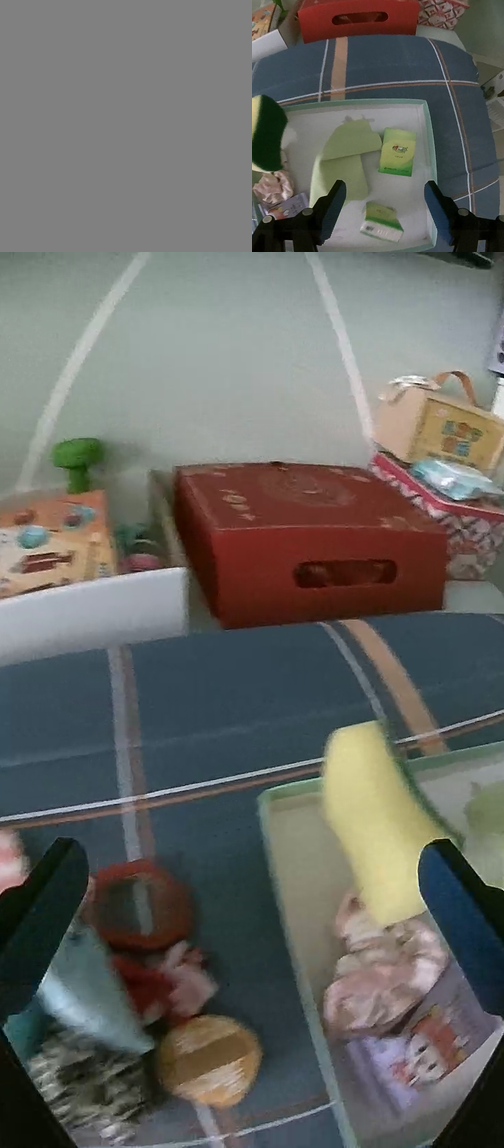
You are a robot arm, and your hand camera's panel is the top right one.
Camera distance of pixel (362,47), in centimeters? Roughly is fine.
It's roughly 28 centimeters from the lens.
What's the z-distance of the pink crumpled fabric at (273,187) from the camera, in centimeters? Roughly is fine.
Somewhere near 17 centimeters.
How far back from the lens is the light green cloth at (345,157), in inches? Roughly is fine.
Looks like 7 inches.
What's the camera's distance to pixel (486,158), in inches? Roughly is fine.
I'd estimate 9 inches.
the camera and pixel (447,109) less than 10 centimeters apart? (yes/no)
No.
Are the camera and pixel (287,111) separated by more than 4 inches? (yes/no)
Yes.
